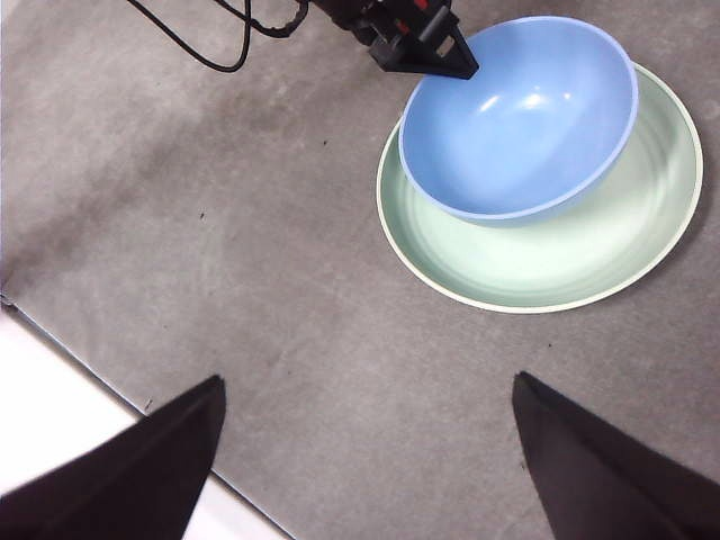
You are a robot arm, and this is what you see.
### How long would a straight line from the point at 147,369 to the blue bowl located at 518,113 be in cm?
33.4 centimetres

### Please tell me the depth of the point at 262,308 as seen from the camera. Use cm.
38.2 centimetres

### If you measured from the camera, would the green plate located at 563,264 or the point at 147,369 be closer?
The green plate located at 563,264

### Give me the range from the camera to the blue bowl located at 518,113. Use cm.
35.5 centimetres

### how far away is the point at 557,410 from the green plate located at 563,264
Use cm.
23.9 centimetres

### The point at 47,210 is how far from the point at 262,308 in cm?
27.6 centimetres

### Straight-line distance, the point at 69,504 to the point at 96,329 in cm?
39.8 centimetres

